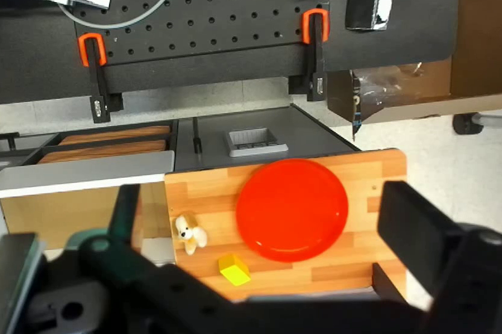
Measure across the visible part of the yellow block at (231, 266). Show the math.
Real size ≈ 5.7 cm
Edges: (221, 256), (246, 282)
Size in the image = √((246 - 221)² + (282 - 256)²) = 36 px
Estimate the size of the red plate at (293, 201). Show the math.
Real size ≈ 18.1 cm
Edges: (236, 210), (348, 210)
Size in the image = 348 - 236 = 112 px
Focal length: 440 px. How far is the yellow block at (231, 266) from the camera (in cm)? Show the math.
Distance = focal length · real size / size in the image = 440 · 5.7 / 36 = 69.7 cm
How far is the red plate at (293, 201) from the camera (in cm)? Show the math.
Distance = focal length · real size / size in the image = 440 · 18.1 / 112 = 71.1 cm
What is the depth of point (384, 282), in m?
0.723
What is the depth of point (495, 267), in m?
0.104
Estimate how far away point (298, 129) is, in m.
0.953
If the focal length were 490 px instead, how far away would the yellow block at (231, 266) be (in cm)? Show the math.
Distance = focal length · real size / size in the image = 490 · 5.7 / 36 = 77.6 cm
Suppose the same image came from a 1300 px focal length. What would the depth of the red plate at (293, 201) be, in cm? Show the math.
Distance = focal length · real size / size in the image = 1300 · 18.1 / 112 = 210.1 cm
